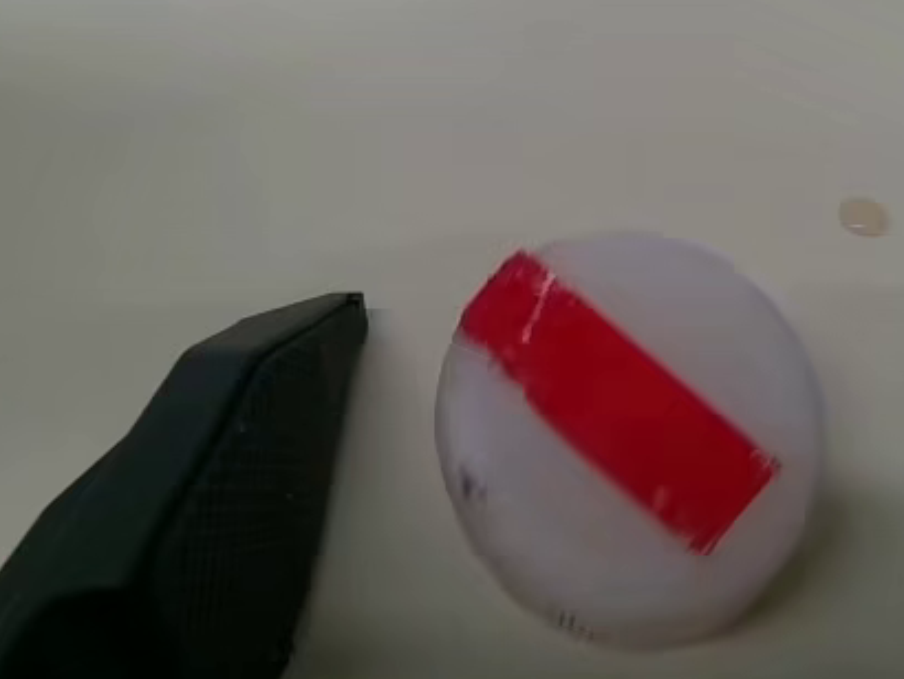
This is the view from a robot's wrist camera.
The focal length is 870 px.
narrower than 2 centimetres, the red-and-white cap at pixel column 631, row 428? Yes or no? no
